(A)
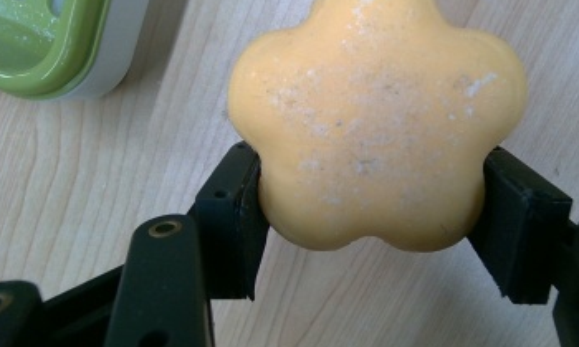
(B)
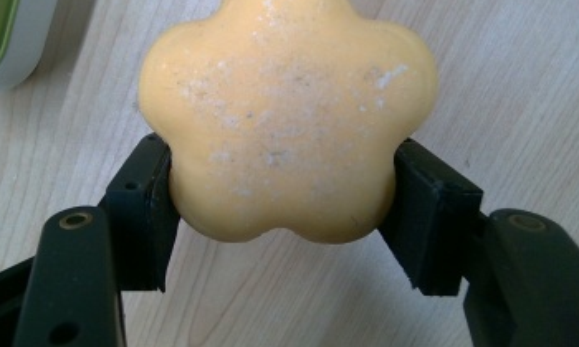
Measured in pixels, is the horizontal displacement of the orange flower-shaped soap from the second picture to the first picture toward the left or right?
right
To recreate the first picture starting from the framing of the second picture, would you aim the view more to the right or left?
left
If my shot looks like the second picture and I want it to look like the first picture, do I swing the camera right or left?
left
